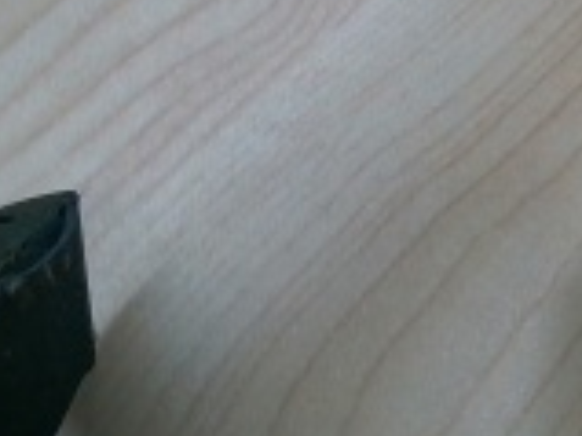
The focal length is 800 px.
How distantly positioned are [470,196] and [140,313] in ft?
0.157

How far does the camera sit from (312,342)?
0.103m

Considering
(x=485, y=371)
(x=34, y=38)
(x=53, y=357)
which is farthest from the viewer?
(x=34, y=38)

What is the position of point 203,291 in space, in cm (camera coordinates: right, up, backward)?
(-1.2, -1.0, -10.7)

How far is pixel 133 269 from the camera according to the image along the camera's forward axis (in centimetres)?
10.8

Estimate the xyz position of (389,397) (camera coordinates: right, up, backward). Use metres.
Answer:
(0.013, -0.023, -0.099)

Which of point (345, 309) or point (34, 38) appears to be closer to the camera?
point (345, 309)

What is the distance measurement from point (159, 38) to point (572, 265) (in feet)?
0.230

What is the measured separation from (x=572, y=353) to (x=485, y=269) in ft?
0.052

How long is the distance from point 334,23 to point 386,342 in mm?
52

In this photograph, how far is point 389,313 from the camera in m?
0.104

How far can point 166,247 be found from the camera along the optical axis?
11.0 cm

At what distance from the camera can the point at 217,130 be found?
11.7 cm

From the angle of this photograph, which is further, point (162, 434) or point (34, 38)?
point (34, 38)

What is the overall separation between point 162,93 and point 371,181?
34mm

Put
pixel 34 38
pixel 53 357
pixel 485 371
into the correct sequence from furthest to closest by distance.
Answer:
pixel 34 38
pixel 485 371
pixel 53 357

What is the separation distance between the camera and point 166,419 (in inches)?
3.92

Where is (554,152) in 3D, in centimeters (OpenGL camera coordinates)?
(3.8, 0.9, -11.4)

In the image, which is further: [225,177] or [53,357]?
[225,177]

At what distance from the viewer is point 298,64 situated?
122mm

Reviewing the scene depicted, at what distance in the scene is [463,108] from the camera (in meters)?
0.117

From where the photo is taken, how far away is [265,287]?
4.19 inches

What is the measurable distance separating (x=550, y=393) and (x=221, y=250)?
0.047 metres
